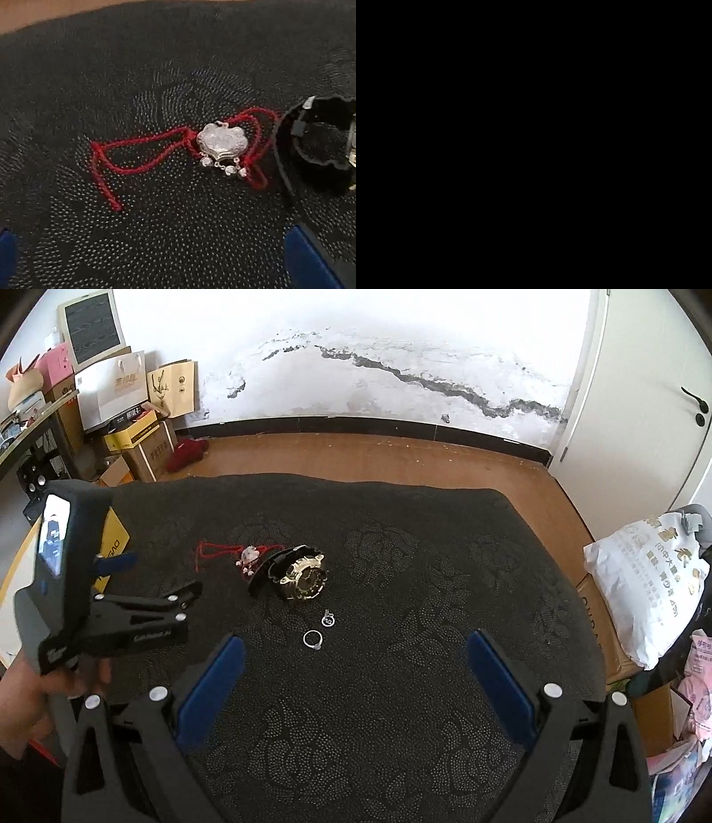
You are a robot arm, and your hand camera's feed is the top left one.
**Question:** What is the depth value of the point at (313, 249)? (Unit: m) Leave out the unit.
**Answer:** 0.095

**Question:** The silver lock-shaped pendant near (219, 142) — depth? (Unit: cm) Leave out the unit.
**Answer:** 20.9

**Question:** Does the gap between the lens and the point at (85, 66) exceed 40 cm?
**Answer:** no

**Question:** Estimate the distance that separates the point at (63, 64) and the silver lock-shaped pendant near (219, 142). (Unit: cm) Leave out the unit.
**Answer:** 14.9

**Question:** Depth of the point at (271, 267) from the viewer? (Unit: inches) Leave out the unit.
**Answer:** 6.9

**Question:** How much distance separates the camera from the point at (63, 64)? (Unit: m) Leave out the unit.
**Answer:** 0.262

